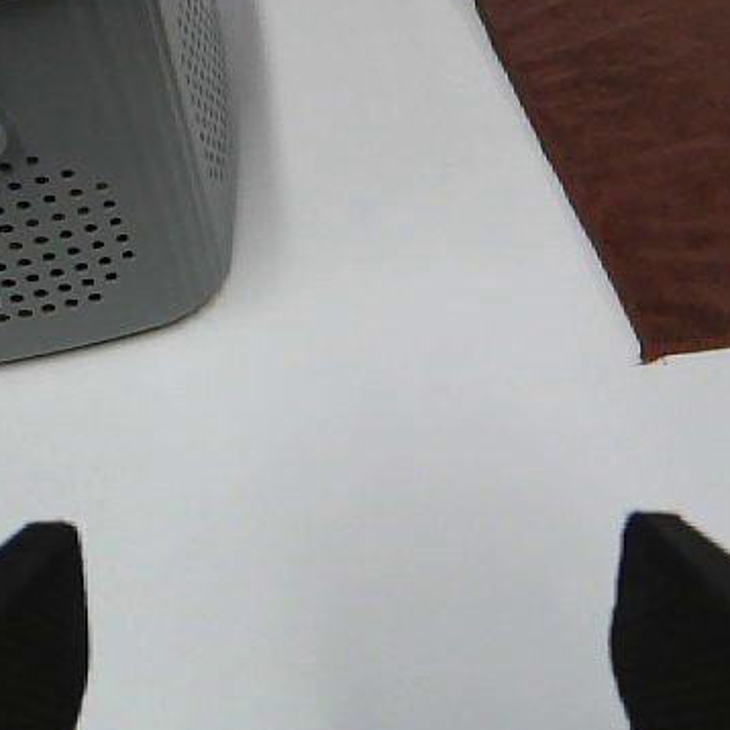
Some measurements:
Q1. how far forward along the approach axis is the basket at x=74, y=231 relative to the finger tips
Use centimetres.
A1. Approximately 30.2 centimetres

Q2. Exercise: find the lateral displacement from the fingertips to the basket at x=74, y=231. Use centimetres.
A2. 10.7 centimetres to the left

